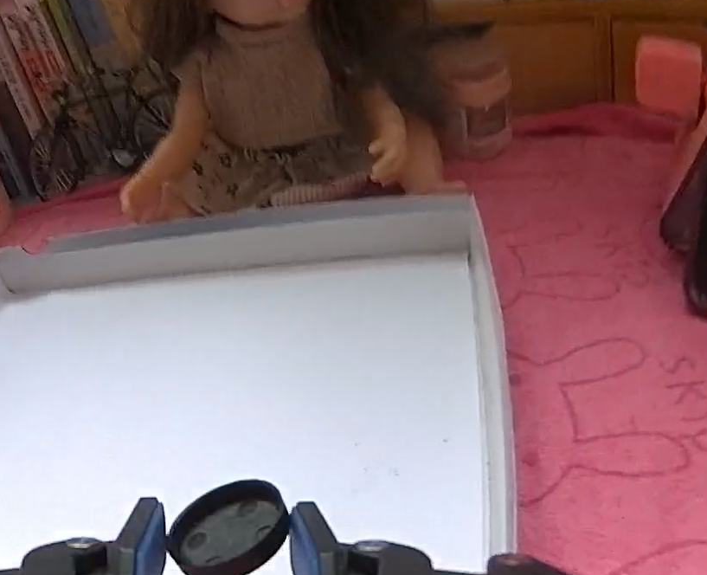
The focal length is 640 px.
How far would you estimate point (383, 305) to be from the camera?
1.052 ft

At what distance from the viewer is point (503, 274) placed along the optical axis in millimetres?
332

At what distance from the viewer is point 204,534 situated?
0.14 metres

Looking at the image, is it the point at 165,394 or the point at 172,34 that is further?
the point at 172,34

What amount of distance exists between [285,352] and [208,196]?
16.1 centimetres

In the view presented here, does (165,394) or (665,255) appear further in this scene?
(665,255)

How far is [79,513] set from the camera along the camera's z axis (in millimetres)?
241

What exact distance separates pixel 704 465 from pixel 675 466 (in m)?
0.01

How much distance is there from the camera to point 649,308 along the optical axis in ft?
0.97

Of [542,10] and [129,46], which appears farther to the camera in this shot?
[129,46]

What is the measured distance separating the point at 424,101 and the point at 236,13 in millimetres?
127

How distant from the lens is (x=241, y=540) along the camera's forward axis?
138 millimetres

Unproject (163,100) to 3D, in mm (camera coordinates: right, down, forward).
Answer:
(-143, -150, 478)

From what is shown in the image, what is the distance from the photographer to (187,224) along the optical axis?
353 millimetres

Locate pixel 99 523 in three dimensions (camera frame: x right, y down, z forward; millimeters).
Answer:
(-102, 96, 237)

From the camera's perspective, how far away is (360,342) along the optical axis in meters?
0.30

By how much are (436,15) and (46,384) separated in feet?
1.14

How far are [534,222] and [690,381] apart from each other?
0.459 ft

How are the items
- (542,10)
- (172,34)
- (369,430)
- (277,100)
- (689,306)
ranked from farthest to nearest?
1. (542,10)
2. (277,100)
3. (172,34)
4. (689,306)
5. (369,430)

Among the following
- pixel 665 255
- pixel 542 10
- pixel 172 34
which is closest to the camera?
pixel 665 255

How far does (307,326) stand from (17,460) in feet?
0.51

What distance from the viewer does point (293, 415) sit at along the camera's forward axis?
27.2 cm

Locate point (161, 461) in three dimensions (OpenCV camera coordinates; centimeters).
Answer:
(-8.1, 7.4, 26.0)
